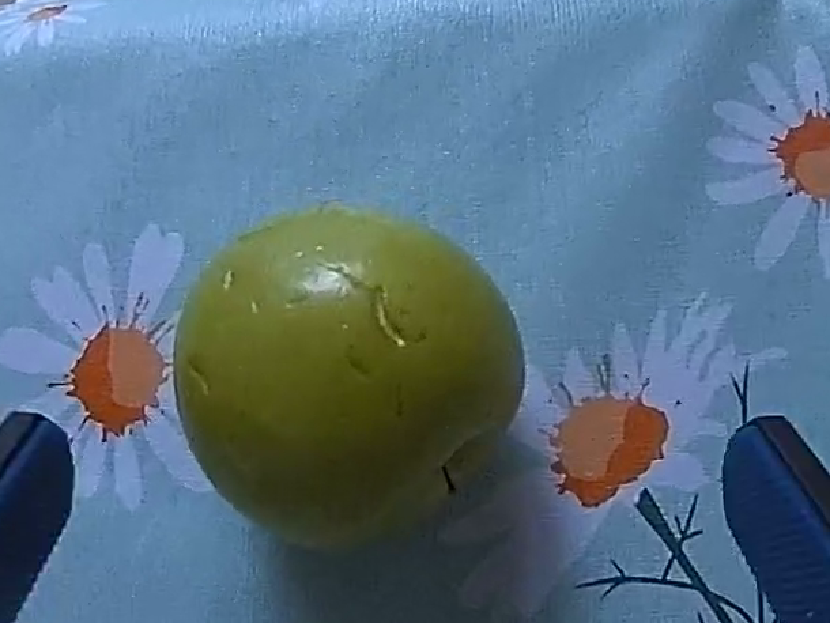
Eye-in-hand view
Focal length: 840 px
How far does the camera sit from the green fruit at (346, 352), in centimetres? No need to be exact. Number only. 11
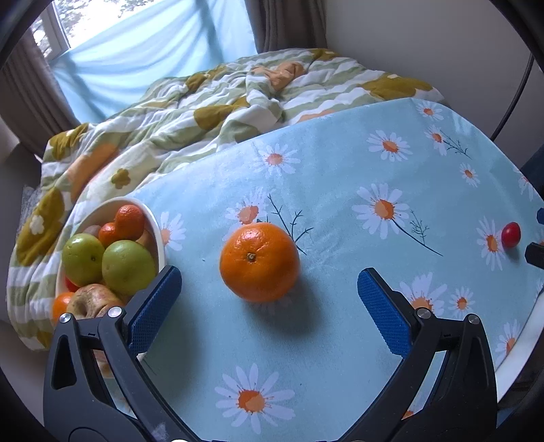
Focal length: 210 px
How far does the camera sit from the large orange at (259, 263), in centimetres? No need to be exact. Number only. 13
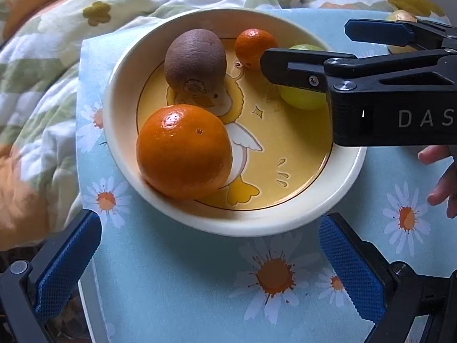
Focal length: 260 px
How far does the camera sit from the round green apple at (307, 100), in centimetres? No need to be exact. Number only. 19
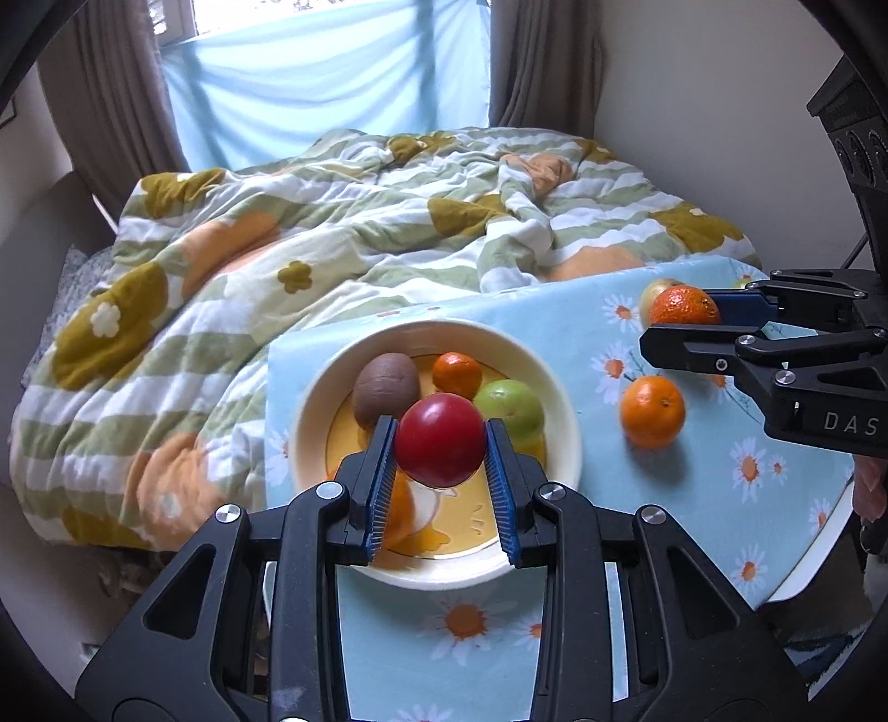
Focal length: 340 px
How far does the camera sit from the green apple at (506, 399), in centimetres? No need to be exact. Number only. 21
